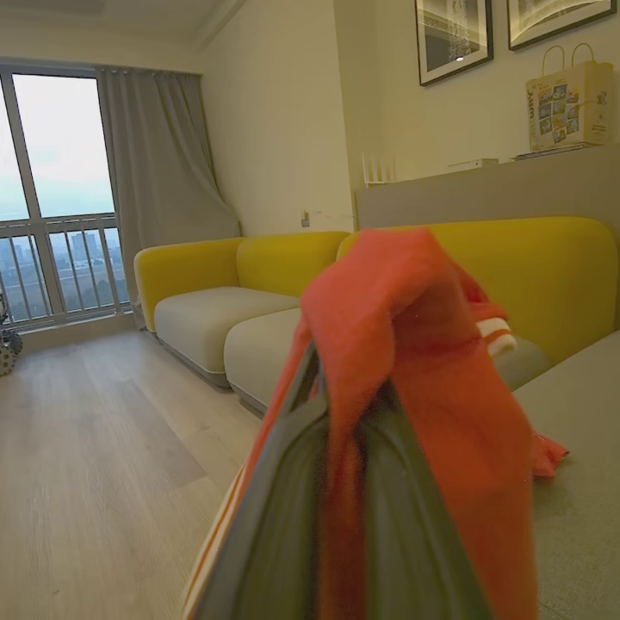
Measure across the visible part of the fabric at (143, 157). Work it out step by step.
Actual size ≈ 80.4 cm
Edge pixels: (108, 165), (208, 143)
Apparent size = √((208 - 108)² + (165 - 143)²) = 102 px
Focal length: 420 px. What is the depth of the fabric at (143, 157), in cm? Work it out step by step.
Distance = focal length × actual size / apparent size = 420 × 80.4 / 102 = 331.1 cm
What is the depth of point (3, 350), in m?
2.53
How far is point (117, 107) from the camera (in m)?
3.25
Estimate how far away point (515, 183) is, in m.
1.53
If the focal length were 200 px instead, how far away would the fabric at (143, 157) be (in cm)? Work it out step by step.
Distance = focal length × actual size / apparent size = 200 × 80.4 / 102 = 157.6 cm
